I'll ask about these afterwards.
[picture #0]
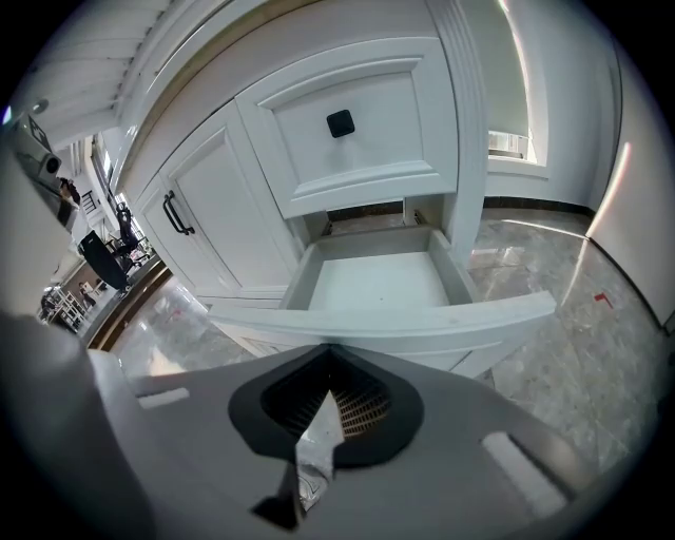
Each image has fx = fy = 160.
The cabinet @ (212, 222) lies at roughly 32 cm from the camera.
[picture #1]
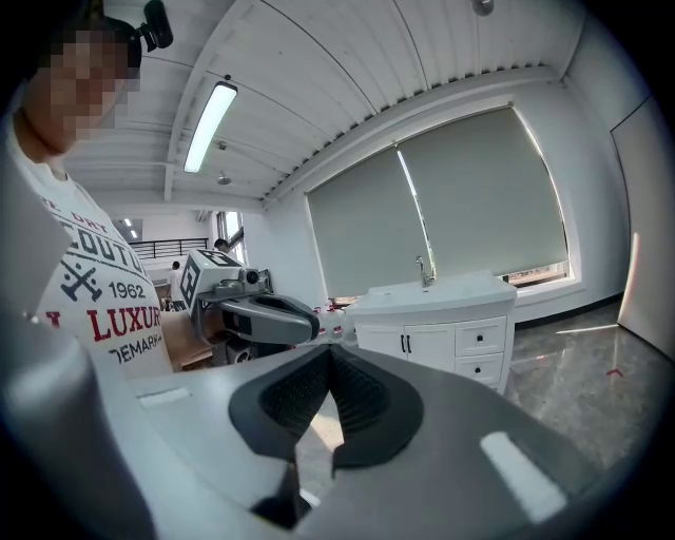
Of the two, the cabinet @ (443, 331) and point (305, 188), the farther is point (305, 188).
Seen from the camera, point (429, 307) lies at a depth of 80 cm.
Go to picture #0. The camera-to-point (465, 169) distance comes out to 17 cm.
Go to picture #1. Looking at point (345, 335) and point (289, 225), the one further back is point (289, 225).
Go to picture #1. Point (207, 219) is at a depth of 629 cm.
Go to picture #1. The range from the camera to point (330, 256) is 274 cm.
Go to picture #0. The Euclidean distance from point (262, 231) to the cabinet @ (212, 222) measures 14 cm.
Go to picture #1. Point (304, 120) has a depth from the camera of 156 cm.
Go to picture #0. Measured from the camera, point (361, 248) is 35 cm away.
